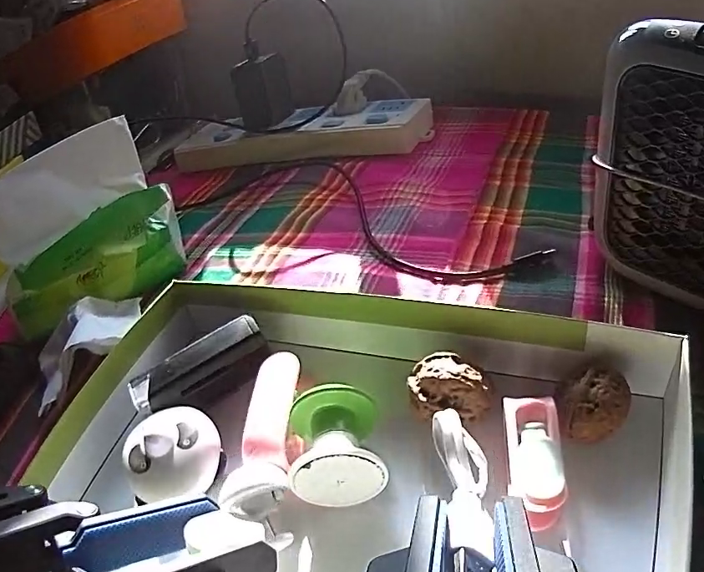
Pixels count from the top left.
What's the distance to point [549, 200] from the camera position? 12.3 inches
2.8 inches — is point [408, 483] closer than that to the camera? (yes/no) No
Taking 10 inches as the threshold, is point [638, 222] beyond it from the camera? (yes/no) No
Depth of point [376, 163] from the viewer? 16.0 inches
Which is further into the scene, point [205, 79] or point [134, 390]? Point [205, 79]
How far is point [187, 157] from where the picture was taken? 19.6 inches
